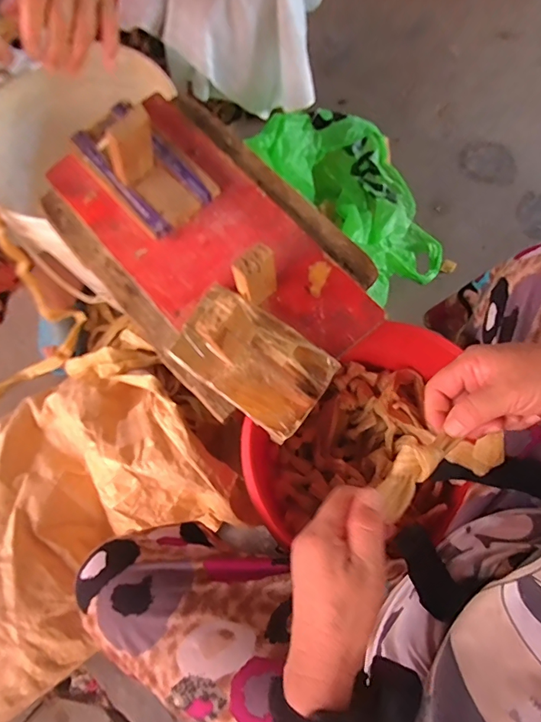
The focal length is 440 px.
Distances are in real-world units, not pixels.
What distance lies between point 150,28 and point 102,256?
1.317 ft

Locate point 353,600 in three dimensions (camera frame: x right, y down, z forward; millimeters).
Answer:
(51, 147, 265)

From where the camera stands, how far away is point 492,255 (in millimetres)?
902

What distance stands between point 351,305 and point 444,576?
254mm

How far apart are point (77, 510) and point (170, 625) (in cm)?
42.6

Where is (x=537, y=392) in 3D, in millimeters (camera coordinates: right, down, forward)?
(184, 22, 306)

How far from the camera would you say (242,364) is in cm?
41.2

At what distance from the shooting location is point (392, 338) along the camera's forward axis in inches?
22.78

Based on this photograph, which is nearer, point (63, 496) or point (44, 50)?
point (44, 50)

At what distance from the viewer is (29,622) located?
0.631m

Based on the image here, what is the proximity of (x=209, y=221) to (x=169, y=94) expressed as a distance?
0.303 metres

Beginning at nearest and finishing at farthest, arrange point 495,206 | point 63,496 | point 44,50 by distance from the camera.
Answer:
point 44,50 → point 63,496 → point 495,206

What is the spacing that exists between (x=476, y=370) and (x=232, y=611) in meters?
0.293

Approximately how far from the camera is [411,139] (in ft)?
3.363

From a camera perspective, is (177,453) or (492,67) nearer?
(177,453)

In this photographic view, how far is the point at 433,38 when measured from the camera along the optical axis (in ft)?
3.513

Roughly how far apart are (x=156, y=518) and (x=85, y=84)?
0.700 m

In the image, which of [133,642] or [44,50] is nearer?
[133,642]

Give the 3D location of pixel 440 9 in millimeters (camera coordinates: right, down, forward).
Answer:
(413, -851, 1110)

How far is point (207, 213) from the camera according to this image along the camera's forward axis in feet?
1.566

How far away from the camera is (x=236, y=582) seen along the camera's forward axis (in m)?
0.406

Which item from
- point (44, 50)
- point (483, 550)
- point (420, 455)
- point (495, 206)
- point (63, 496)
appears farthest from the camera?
point (495, 206)

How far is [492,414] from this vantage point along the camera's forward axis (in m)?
0.315
